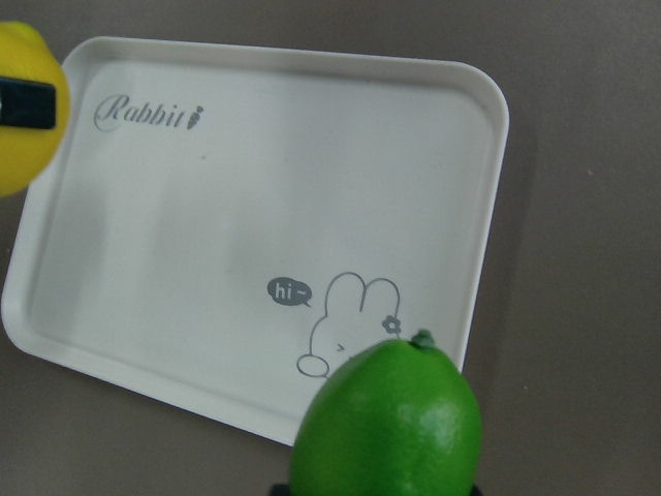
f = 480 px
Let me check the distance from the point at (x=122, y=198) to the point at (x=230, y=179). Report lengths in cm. 8.2
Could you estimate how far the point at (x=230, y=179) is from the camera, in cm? 30.3
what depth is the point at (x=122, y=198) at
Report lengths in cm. 32.5
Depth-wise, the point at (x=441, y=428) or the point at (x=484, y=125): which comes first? point at (x=441, y=428)
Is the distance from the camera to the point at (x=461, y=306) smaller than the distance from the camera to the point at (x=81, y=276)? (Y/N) Y
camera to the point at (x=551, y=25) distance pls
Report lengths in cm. 25.9
